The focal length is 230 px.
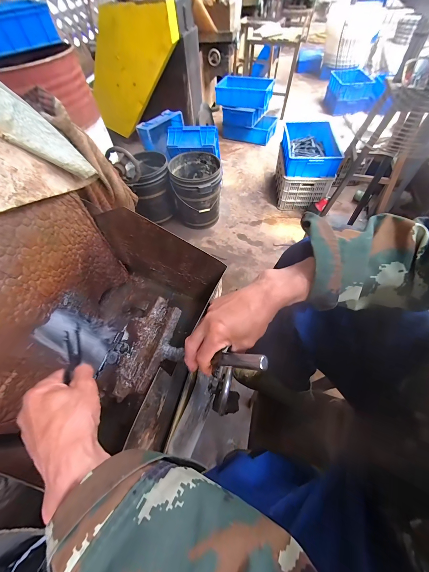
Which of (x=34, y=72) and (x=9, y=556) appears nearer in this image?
(x=9, y=556)

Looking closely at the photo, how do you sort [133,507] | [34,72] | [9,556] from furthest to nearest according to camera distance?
[34,72] → [9,556] → [133,507]

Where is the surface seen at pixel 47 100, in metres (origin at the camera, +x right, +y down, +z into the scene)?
(-0.320, -0.357, 0.436)

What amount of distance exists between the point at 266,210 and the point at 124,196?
1602 millimetres

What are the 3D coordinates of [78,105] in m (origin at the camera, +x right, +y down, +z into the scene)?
(-0.850, -1.125, 1.414)

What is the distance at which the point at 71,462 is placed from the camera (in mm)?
191

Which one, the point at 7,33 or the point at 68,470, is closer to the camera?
the point at 68,470

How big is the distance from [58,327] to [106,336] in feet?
0.353

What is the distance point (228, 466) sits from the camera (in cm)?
27.7

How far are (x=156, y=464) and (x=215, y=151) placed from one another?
6.216 ft

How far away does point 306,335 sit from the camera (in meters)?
0.382

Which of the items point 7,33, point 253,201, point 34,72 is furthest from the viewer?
point 253,201

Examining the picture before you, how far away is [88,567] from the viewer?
14.7 centimetres

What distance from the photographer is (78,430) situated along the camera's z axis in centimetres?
21.0

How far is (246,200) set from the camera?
210.6 centimetres

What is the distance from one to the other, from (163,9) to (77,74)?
90.5 cm

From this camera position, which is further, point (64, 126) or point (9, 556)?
point (64, 126)

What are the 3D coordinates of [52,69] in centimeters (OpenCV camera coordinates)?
(-84.2, -112.3, 117.6)

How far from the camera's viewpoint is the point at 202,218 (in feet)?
6.012

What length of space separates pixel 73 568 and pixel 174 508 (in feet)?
0.224

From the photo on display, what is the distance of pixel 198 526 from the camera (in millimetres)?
169

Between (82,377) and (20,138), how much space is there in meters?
0.396

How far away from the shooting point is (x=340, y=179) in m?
2.103
